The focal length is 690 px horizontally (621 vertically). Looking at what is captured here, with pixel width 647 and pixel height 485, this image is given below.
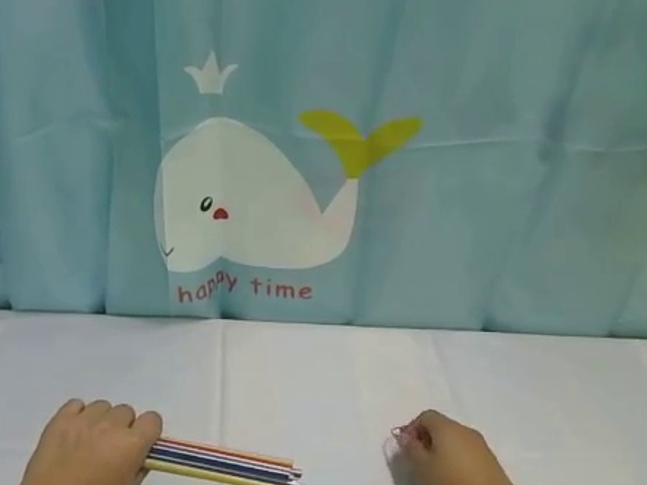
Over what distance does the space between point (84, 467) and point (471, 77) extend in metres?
0.489

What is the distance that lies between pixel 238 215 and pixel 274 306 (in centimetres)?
15.0

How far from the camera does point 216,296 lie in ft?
2.704

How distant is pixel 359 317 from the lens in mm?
861

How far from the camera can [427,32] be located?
606mm

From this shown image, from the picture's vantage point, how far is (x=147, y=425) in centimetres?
55.5

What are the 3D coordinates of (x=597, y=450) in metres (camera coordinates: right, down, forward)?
(0.265, 0.225, 0.746)

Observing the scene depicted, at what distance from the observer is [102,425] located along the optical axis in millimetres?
524

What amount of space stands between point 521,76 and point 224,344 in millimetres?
455

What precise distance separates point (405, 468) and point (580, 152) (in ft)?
1.269

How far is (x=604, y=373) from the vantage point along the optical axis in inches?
33.17

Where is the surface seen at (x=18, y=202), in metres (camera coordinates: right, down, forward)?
(-0.321, -0.046, 0.692)

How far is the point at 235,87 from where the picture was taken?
0.651m

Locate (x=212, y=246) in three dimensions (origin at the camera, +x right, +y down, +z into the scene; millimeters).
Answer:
(-129, 5, 789)

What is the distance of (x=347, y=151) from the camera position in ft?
2.249

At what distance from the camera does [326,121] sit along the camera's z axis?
666 millimetres

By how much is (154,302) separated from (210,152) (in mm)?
224
